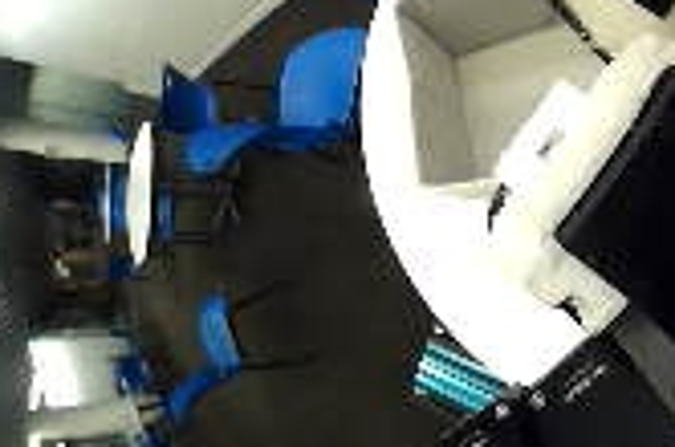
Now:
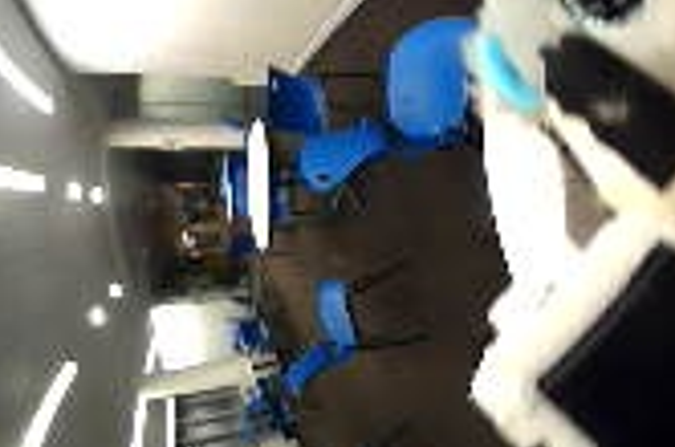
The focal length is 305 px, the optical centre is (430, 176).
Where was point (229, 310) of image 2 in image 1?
[108, 347]
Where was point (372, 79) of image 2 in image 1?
[262, 90]
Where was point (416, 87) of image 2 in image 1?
[307, 85]
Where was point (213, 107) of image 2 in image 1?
[97, 117]
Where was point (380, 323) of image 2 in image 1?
[263, 342]
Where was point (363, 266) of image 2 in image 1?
[240, 286]
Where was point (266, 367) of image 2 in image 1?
[151, 409]
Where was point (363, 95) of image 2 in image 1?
[253, 103]
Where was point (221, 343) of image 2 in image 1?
[103, 383]
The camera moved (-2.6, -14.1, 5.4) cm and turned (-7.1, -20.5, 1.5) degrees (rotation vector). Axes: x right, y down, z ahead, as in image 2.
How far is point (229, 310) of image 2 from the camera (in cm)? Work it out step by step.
In image 1: (108, 347)
Lens distortion: too large to triangulate
Estimated depth ≈ 603.3 cm
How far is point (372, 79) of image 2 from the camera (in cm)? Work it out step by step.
In image 1: (262, 90)
Lens distortion: too large to triangulate
Estimated depth ≈ 234.3 cm
